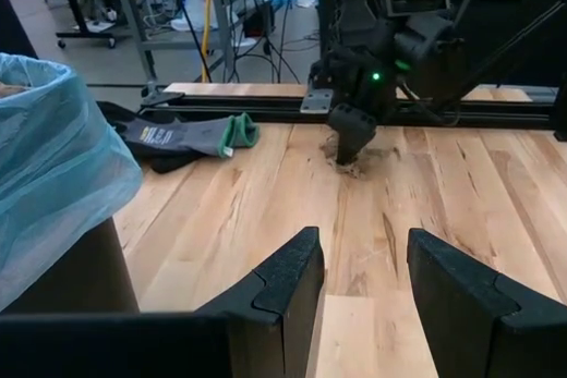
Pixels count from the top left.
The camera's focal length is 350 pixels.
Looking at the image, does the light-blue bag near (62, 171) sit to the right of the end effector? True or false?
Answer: false
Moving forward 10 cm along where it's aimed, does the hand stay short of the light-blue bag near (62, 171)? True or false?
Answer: false
